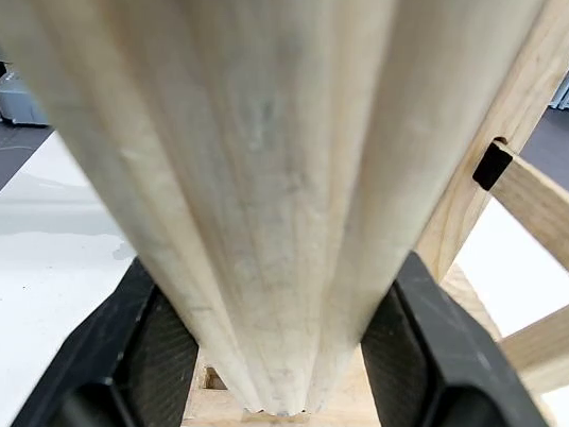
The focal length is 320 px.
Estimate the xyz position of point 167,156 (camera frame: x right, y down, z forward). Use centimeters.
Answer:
(-1.6, -0.8, 4.4)

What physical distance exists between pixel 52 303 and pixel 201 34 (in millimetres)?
283

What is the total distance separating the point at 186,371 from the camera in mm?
73

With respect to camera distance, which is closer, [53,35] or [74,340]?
[53,35]

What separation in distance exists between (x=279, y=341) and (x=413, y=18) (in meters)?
0.063

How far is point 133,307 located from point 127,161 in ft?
0.102

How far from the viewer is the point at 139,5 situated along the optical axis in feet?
0.107

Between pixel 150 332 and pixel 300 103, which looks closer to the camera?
pixel 300 103

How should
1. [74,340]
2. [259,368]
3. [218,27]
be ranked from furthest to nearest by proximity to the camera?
1. [259,368]
2. [74,340]
3. [218,27]

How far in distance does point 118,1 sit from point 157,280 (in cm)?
4.4

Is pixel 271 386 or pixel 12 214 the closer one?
pixel 271 386

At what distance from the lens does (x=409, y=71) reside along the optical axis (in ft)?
0.126

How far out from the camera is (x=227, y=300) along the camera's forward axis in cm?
6.2

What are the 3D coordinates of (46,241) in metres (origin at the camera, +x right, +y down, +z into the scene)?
(-0.216, 0.026, 0.291)

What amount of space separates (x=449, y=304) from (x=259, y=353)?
4.3cm

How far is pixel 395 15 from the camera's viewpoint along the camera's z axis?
35mm

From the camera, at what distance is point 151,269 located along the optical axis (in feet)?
0.189

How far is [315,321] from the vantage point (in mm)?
66

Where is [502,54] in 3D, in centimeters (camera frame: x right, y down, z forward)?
(2.5, -1.8, 3.8)

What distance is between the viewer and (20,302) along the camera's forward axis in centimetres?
24.1

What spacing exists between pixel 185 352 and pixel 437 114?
0.224 ft

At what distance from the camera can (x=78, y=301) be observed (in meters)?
0.247

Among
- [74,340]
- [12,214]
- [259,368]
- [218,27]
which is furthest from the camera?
[12,214]
